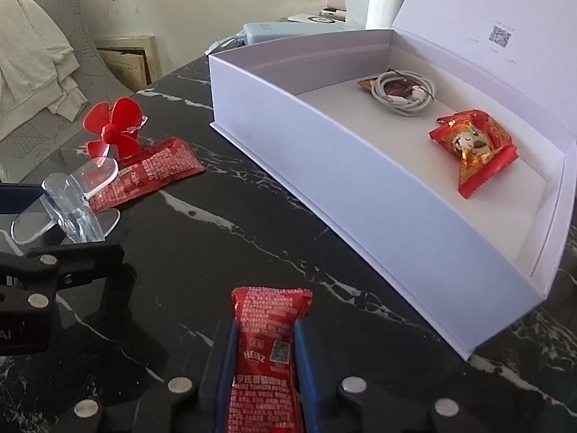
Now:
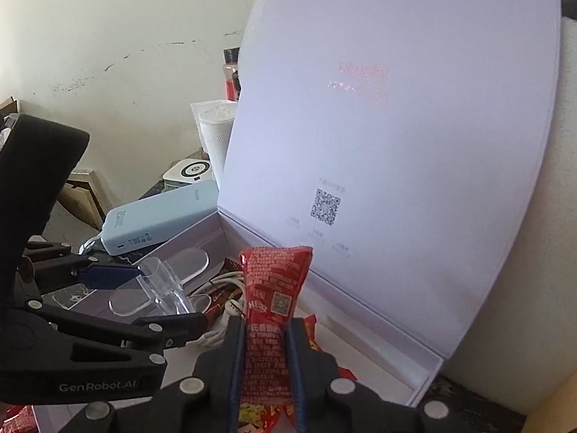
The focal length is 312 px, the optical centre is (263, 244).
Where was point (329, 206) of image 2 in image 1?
[503, 37]
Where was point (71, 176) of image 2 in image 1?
[123, 42]
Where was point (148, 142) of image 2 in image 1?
[240, 6]
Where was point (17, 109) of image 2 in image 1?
out of view
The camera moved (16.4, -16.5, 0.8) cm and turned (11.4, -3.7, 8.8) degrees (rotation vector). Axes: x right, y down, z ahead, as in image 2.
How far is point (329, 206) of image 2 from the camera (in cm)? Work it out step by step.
In image 1: (503, 37)
Lens distortion: too large to triangulate
Estimated depth ~ 19.1 cm
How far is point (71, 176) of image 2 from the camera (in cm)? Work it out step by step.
In image 1: (123, 42)
Lens distortion: too large to triangulate
Estimated depth ~ 84.0 cm
